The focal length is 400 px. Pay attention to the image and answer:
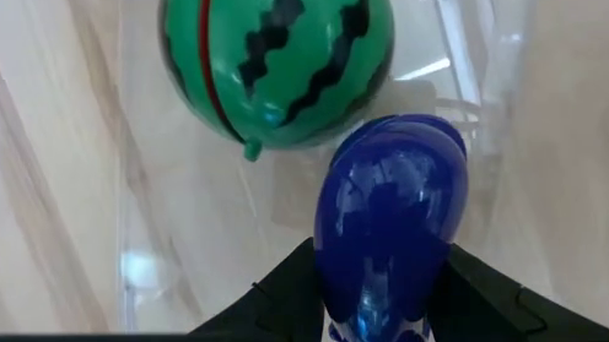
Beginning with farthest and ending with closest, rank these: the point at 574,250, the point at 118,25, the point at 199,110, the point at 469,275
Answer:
1. the point at 118,25
2. the point at 574,250
3. the point at 199,110
4. the point at 469,275

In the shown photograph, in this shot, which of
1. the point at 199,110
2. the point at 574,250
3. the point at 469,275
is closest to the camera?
the point at 469,275

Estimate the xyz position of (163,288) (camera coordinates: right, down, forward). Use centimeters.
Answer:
(-6.0, 5.0, 17.2)

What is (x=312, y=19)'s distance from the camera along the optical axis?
0.089 meters

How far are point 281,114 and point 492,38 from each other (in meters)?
0.084

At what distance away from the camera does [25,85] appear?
171 mm

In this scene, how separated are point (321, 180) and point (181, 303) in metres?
0.082

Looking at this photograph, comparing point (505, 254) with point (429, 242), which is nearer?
point (429, 242)

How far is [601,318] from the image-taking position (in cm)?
13.7

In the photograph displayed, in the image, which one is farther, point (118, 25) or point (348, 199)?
point (118, 25)

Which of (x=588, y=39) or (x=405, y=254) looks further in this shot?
(x=588, y=39)

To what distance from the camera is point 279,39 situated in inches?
3.52

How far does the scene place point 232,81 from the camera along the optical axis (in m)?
0.095

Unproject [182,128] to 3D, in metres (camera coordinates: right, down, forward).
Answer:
(-0.047, -0.017, 0.160)

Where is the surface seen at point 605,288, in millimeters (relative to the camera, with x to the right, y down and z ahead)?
(111, 43, 135)

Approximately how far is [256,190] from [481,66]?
0.094 meters

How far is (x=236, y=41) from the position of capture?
0.091 meters

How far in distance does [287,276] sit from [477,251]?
95 mm

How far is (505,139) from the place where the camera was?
5.33 inches

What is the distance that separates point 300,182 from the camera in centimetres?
15.3

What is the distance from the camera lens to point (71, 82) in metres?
0.167

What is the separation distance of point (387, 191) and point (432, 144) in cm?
1.5

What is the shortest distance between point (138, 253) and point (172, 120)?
0.193 ft
